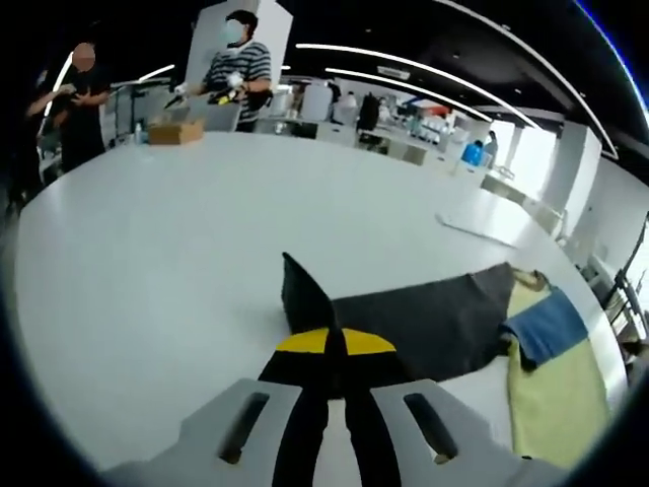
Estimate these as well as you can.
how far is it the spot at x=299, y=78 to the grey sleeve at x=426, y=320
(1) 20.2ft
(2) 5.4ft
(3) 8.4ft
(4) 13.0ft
(1)

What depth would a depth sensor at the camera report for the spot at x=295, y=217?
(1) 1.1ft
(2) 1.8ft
(1)

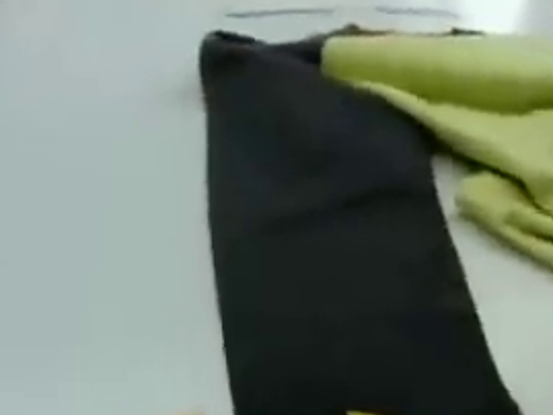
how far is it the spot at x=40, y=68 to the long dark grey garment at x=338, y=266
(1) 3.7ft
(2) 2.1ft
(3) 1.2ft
(3)

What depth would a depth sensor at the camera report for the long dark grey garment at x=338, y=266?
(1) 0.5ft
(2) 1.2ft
(1)

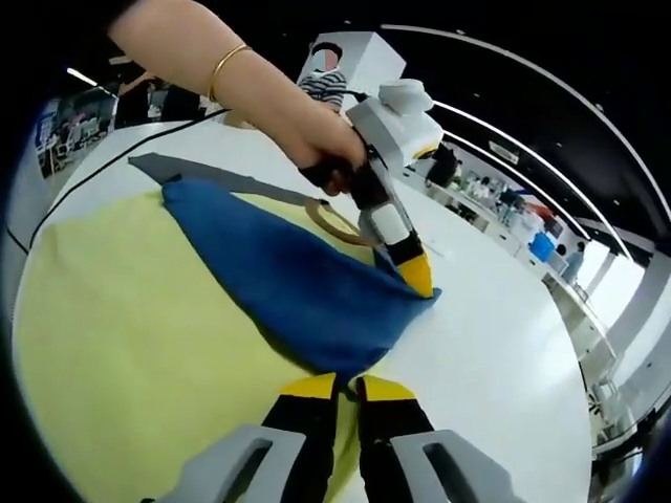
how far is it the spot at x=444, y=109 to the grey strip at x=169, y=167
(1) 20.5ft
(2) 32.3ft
(1)

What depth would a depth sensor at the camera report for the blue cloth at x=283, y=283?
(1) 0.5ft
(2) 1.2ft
(1)

